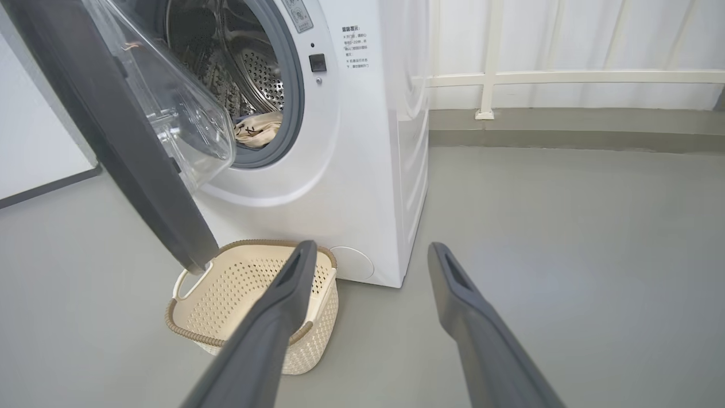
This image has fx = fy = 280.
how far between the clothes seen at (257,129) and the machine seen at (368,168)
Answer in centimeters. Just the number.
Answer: 26.7
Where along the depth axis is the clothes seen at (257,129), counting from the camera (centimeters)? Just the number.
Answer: 55.9
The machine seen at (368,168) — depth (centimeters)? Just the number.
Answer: 43.7
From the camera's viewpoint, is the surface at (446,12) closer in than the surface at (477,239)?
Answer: no
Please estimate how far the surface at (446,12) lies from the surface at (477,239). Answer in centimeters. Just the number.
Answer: 81.5
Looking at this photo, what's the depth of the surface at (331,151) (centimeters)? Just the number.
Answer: 44.2
